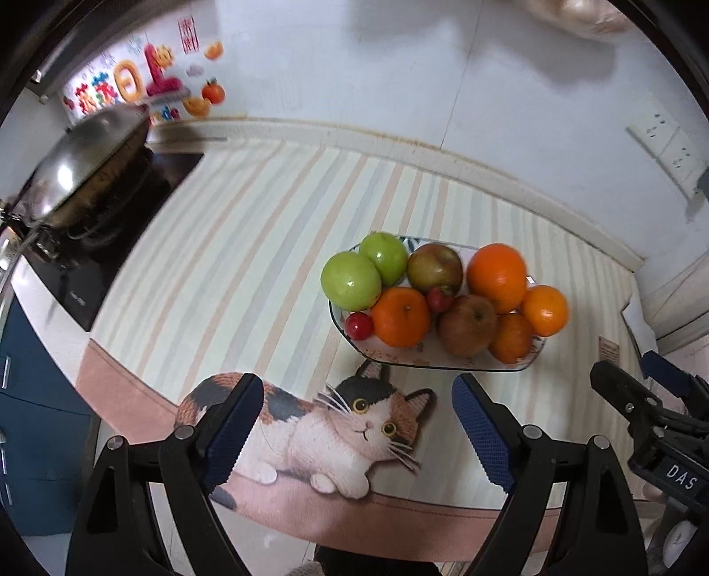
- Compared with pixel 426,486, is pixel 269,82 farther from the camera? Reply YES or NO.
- YES.
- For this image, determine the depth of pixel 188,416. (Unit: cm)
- Approx. 24.4 cm.
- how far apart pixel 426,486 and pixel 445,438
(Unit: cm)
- Approx. 5.7 cm.
